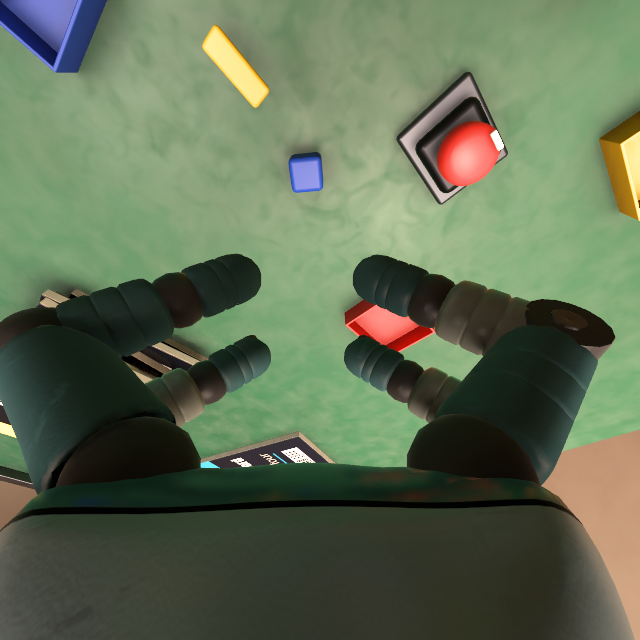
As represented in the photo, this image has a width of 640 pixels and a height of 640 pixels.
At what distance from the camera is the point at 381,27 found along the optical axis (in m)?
0.236

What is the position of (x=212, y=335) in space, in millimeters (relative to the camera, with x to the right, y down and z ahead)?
(-169, 24, 459)

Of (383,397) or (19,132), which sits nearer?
(19,132)

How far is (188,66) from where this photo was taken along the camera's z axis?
0.832ft

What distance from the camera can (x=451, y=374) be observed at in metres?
0.512

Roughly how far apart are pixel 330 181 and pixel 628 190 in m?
0.297

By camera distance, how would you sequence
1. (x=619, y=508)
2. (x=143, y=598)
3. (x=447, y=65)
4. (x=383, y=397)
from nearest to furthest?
1. (x=143, y=598)
2. (x=447, y=65)
3. (x=383, y=397)
4. (x=619, y=508)

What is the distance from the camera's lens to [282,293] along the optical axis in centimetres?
40.6

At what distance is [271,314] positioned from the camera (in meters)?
0.430

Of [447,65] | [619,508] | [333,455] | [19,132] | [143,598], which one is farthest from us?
[619,508]

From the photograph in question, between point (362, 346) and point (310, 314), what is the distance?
1.040ft

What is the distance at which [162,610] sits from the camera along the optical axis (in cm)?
2.5

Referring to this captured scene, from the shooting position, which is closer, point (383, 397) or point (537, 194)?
point (537, 194)

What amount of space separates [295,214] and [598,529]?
7.455 ft

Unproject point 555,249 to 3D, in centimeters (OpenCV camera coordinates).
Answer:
(28.8, -8.6, 35.8)

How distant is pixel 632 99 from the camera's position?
0.264 m

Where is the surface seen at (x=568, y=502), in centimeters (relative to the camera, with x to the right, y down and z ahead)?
(142.0, 104.3, 167.3)

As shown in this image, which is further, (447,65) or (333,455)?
(333,455)

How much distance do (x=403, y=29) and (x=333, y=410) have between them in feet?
1.793

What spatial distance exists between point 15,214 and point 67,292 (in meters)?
0.110

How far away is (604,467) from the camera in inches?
65.11

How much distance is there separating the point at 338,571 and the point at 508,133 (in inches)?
14.64

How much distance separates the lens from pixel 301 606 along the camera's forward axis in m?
0.025
